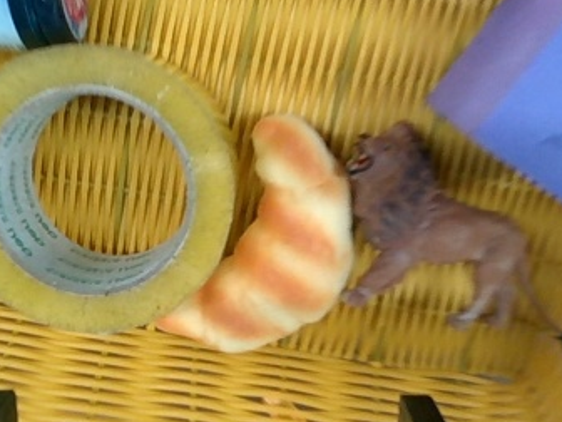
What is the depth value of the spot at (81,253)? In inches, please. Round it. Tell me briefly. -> 11 inches or so.
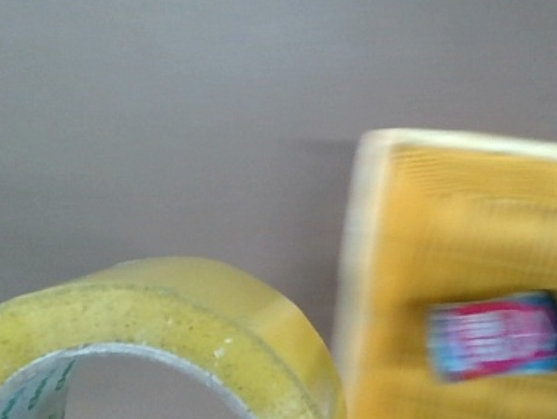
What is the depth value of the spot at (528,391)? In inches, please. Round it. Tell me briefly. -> 14 inches or so.
